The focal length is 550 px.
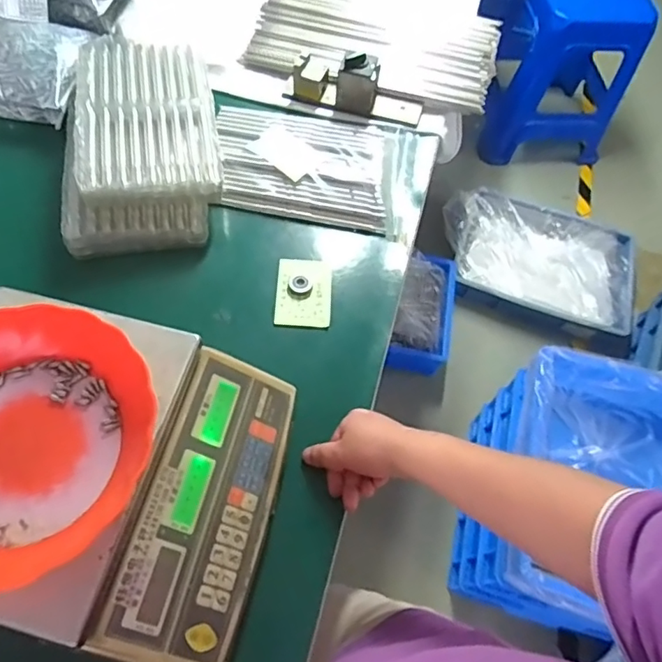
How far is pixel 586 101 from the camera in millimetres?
2031

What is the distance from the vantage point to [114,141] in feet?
2.13

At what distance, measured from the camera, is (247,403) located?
1.733 feet

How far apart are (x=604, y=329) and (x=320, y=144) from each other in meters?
1.02

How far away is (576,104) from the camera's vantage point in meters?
2.07

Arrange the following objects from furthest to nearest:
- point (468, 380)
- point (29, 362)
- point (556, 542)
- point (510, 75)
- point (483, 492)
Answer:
1. point (510, 75)
2. point (468, 380)
3. point (29, 362)
4. point (483, 492)
5. point (556, 542)

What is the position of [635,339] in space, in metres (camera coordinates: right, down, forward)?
(0.776, 0.019, 1.463)

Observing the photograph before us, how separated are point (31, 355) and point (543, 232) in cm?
144.7

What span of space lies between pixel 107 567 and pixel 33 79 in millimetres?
648

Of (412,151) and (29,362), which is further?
(412,151)

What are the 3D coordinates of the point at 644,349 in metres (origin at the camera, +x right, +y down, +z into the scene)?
(0.796, 0.044, 1.457)

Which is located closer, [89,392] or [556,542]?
[556,542]

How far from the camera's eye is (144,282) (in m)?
0.65

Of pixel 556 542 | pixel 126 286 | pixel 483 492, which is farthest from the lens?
pixel 126 286

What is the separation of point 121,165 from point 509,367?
45.96 inches

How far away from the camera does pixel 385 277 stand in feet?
2.23

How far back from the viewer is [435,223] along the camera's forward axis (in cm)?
155.6

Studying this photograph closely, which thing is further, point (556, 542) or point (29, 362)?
point (29, 362)

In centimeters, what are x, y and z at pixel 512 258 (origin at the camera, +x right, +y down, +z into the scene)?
(49.5, -20.2, 152.8)

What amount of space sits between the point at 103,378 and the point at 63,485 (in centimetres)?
8.9

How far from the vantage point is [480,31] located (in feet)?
3.11

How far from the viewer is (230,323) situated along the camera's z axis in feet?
2.09

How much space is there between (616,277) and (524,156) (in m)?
0.55
